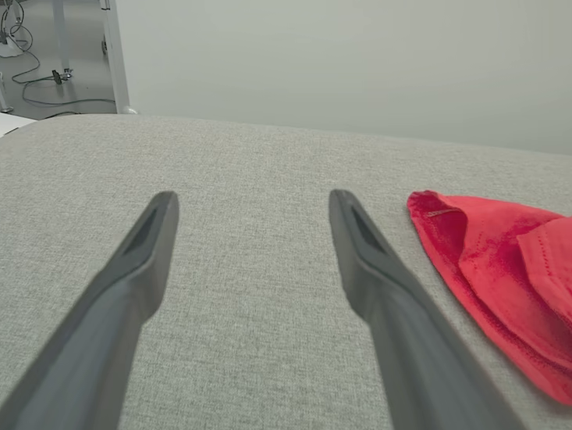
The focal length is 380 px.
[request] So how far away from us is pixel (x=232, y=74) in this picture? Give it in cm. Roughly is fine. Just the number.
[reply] 63
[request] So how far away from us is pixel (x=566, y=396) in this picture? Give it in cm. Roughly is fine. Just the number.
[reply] 21
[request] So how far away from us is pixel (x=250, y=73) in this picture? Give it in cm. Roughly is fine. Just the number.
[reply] 62
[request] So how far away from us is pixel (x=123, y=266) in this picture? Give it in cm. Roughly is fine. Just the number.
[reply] 8
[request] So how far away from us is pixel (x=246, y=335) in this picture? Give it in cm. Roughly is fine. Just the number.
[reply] 22
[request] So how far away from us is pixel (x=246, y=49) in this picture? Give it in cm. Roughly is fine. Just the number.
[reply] 60
